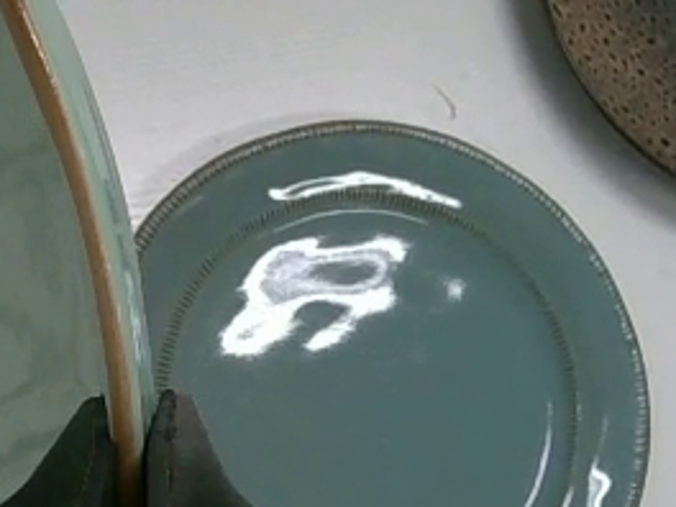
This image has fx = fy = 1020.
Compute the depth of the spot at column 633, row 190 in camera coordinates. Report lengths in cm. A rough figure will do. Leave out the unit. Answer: 47
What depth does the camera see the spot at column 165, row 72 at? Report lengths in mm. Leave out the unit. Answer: 420
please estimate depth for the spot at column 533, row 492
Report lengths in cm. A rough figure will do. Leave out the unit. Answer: 41
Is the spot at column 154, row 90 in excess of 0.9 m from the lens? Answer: No
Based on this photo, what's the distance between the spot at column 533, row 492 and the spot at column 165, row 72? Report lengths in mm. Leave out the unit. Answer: 226
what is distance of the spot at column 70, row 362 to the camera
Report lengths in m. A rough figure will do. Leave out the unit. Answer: 0.17
